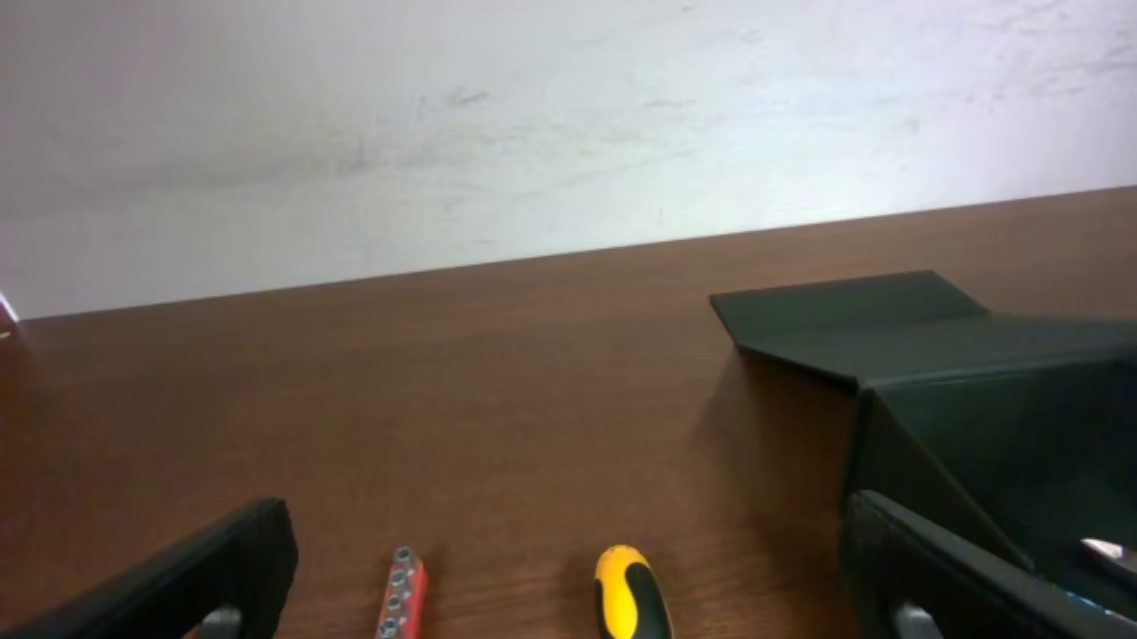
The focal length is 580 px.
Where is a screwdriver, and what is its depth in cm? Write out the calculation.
Position in the image: (622, 602)
Edge pixels: (596, 591), (659, 591)
Size in the image = 659 - 596 = 63 px
True size ~ 2.7 cm
Distance from the camera = focal length * true size / size in the image = 580 * 2.7 / 63 = 24.9 cm
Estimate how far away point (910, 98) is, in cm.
59.0
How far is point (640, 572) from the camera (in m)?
0.249
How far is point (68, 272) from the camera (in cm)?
60.5
